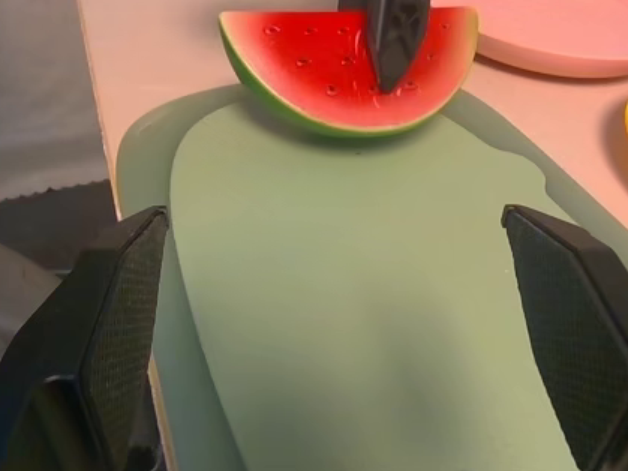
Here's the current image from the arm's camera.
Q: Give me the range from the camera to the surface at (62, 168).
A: 1116 mm
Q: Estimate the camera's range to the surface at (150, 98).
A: 319 mm
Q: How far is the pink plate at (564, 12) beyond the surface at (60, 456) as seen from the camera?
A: 352 mm
